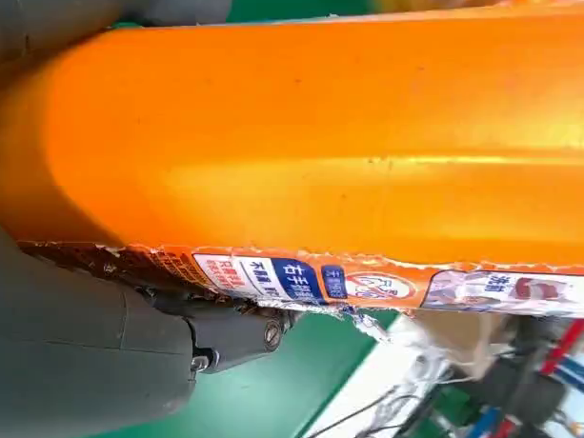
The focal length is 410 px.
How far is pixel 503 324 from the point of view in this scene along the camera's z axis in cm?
72.6

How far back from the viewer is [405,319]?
786 millimetres

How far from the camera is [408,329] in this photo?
2.648 feet

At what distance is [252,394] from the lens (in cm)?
55.7

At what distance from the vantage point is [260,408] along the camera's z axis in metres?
0.590

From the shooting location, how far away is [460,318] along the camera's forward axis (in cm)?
71.9

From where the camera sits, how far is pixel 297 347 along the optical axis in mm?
571

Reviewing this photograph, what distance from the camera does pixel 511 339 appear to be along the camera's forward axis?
2.447ft

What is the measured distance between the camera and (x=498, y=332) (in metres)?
0.733
